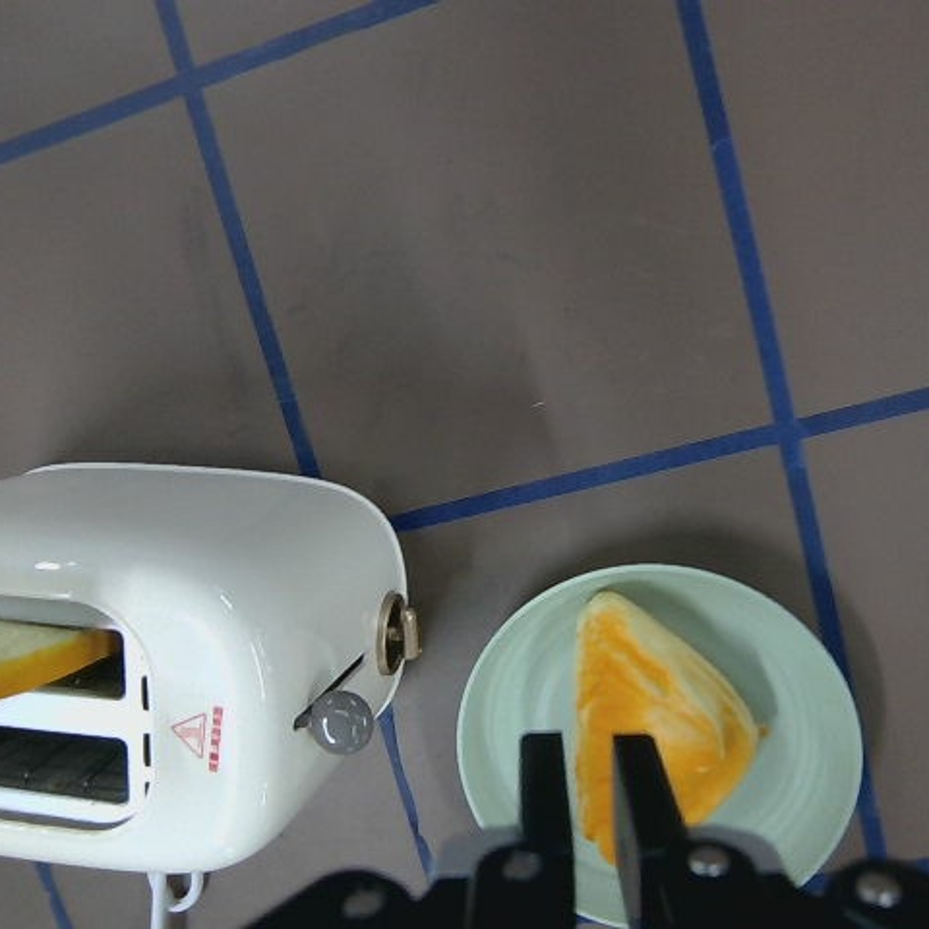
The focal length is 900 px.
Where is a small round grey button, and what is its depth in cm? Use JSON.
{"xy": [343, 720], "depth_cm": 33.1}
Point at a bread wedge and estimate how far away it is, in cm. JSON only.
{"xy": [660, 715], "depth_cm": 41.8}
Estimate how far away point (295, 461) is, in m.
0.47
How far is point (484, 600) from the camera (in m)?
0.47
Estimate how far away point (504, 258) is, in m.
0.43
